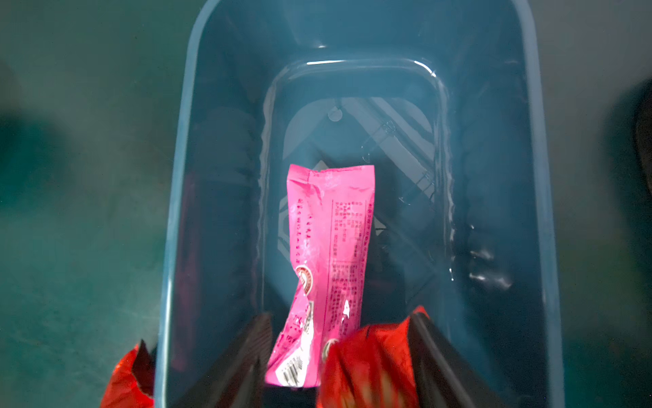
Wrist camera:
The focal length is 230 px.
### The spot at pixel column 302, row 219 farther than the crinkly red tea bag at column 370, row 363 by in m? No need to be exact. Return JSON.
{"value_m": 0.02}

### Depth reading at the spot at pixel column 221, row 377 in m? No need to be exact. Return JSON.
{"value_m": 0.06}

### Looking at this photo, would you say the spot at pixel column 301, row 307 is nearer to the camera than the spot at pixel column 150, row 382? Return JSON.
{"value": true}

